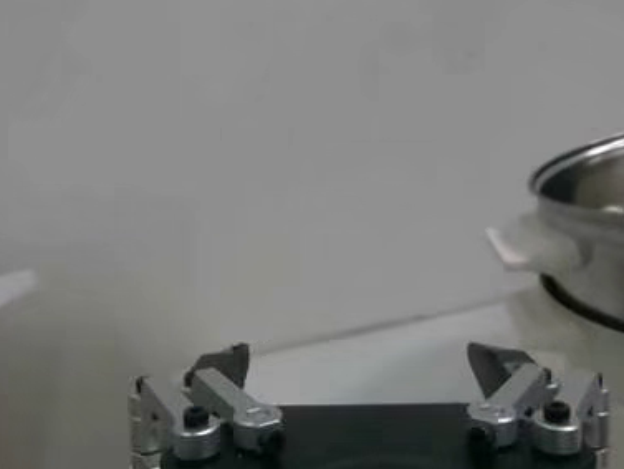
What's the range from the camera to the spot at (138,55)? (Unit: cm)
67.0 centimetres
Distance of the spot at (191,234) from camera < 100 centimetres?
yes
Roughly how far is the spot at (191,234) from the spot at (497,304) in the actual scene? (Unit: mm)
416 millimetres
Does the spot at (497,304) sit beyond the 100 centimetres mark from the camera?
no
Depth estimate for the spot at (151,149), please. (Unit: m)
0.701 metres
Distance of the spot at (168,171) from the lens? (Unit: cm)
70.7 centimetres
